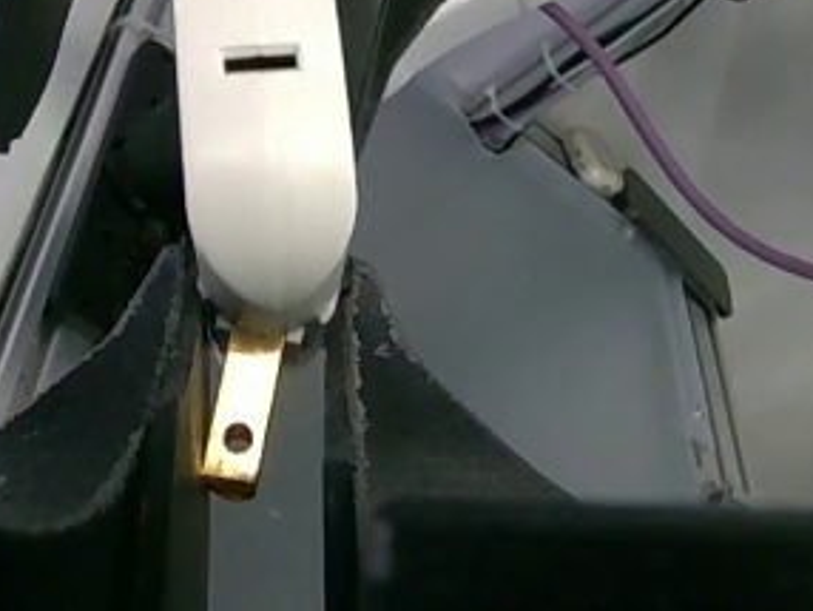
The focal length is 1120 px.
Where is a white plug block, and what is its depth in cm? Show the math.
Pixel: (260, 61)
Opposite edges: (177, 86), (341, 73)
Apparent size = √((341 - 177)² + (86 - 73)²) = 165 px
Physical size ≈ 1.6 cm
Depth = focal length × physical size / apparent size = 1120 × 1.6 / 165 = 10.9 cm
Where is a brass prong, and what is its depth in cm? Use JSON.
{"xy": [254, 353], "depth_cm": 10.7}
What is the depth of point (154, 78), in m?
0.620
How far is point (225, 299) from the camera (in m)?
0.108
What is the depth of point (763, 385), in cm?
112.8
